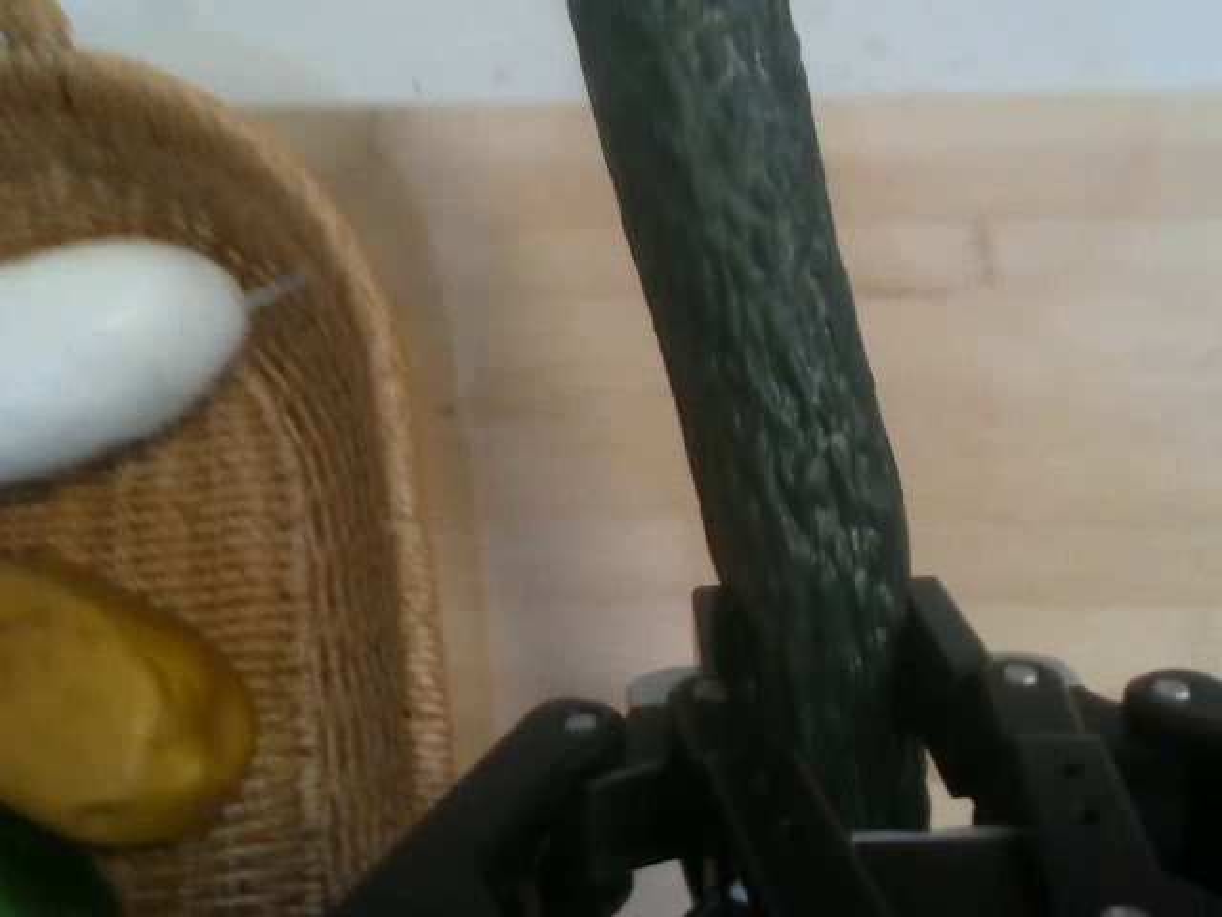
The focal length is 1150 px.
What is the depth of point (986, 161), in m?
0.366
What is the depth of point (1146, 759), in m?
0.140
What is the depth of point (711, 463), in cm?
16.3
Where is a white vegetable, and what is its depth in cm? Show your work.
Position in the image: (121, 329)
Edge pixels: (124, 239), (124, 444)
Size in pixels = 444 - 239 = 205 px
True size: about 5.4 cm
Depth = focal length * true size / size in pixels = 1150 * 5.4 / 205 = 30.3 cm
